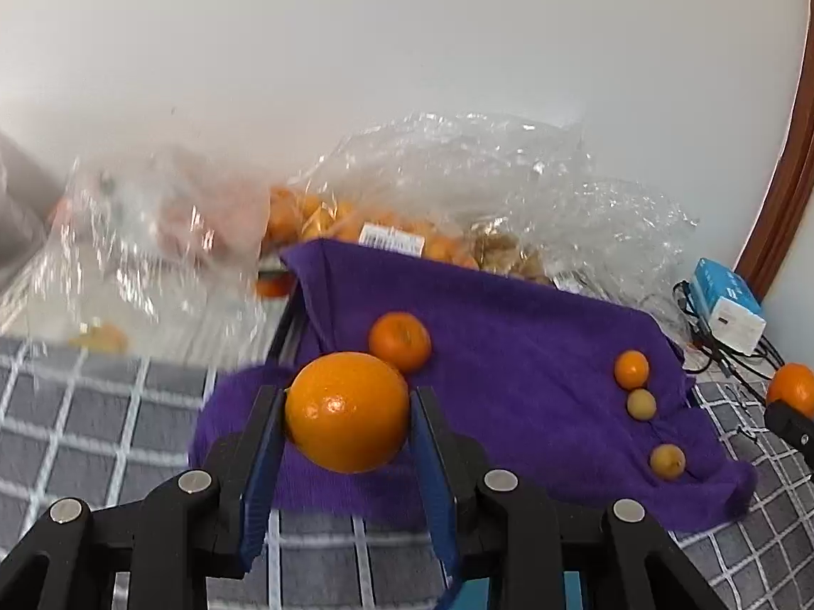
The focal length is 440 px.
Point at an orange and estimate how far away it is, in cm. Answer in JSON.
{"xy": [346, 404], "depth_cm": 10.1}
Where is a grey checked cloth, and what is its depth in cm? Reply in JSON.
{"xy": [7, 427], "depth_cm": 18.3}
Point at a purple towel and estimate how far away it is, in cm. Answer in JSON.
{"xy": [521, 369], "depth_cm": 30.5}
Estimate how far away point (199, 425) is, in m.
0.198
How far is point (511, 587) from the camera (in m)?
0.050
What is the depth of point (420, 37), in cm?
37.9
